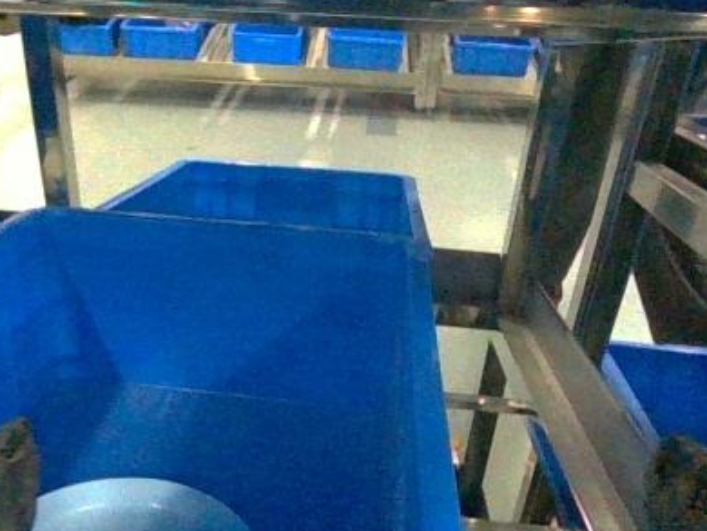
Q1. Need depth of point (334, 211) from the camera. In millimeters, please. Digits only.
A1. 1026

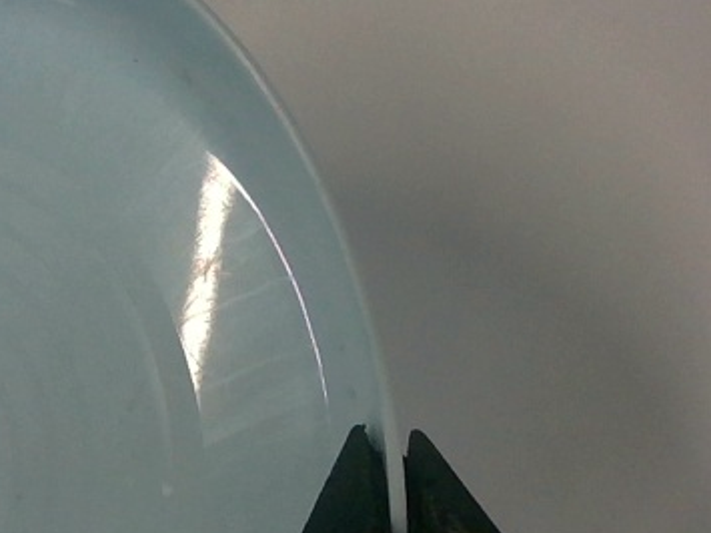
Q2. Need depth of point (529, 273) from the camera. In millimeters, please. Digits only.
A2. 168

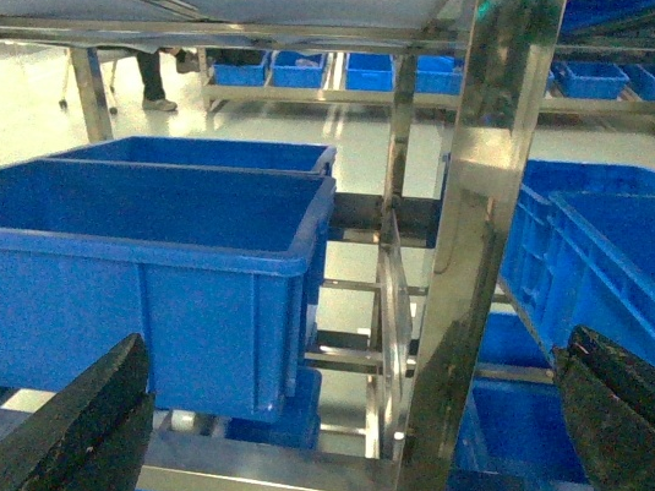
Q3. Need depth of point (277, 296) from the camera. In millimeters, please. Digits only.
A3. 408

